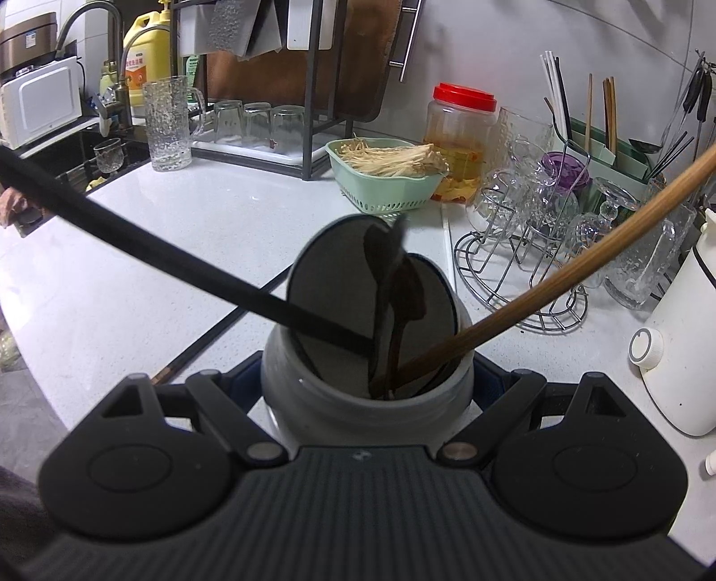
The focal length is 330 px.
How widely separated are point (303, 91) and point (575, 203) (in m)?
0.422

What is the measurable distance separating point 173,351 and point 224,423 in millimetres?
193

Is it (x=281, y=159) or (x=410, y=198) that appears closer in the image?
(x=410, y=198)

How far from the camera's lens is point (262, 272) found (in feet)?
0.982

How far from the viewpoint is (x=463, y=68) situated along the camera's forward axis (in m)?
0.420

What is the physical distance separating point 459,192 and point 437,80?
0.189 metres

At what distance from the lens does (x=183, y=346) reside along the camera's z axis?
0.224 m

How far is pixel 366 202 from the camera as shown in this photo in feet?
1.237

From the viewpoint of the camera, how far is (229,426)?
6.3 centimetres

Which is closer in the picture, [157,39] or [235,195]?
[235,195]

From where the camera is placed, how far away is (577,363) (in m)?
0.251

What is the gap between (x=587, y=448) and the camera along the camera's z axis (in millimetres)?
49

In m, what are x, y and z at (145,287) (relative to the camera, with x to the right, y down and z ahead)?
(-0.204, 0.012, 0.263)

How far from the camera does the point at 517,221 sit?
32.6cm

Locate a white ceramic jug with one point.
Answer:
(358, 402)

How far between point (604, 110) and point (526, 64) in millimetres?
139

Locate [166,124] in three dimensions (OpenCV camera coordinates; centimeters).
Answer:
(-31.1, -24.0, 42.0)

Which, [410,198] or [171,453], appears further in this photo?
[410,198]
